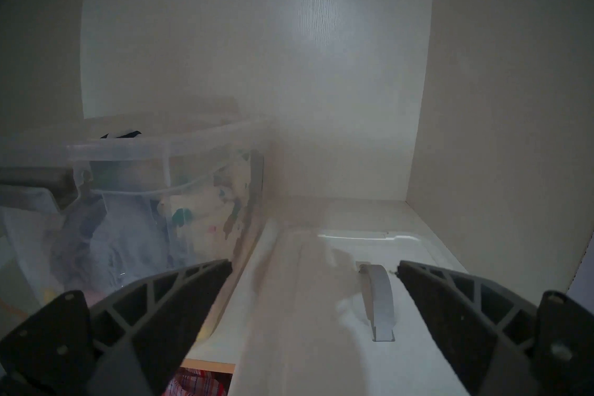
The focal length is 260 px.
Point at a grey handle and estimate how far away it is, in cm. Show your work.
Position in the image: (379, 279)
Endpoints: (372, 264), (388, 341)
Size in the image = sqrt((388 - 372)^2 + (341 - 264)^2) = 79 px
Real size ≈ 9.5 cm
Depth = focal length * real size / size in the image = 260 * 9.5 / 79 = 31.3 cm
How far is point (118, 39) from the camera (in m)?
0.58
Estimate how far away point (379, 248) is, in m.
0.47
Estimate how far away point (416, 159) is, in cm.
68.2
